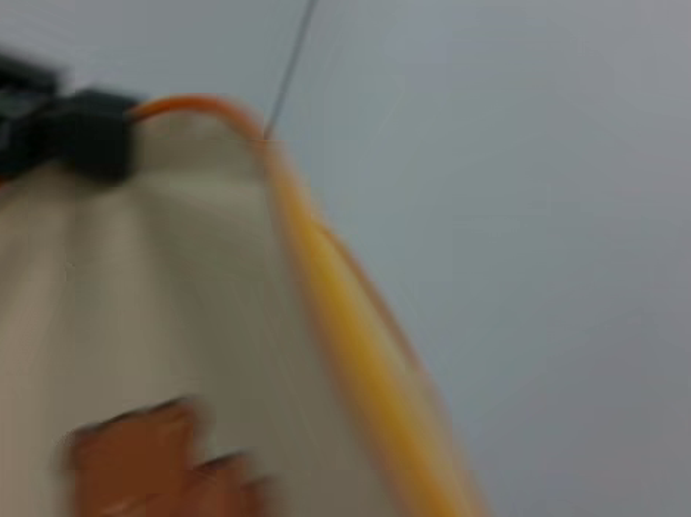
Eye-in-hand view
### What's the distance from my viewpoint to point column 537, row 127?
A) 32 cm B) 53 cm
B) 53 cm

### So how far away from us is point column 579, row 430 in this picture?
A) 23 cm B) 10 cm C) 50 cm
C) 50 cm

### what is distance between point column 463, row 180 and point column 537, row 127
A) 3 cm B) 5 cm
B) 5 cm

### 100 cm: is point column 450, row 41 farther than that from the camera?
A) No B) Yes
A) No

